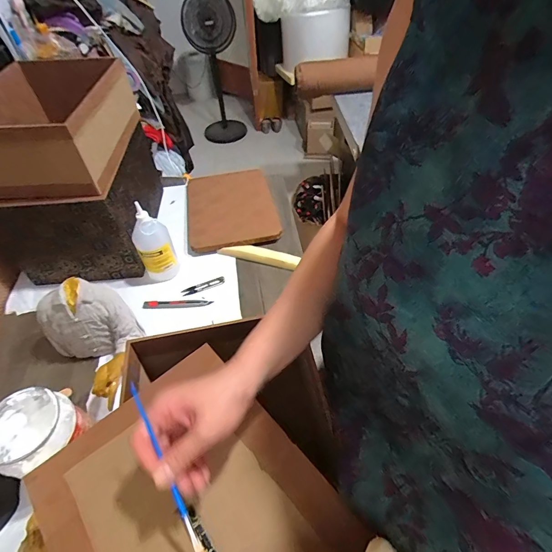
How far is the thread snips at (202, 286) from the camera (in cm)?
82.2
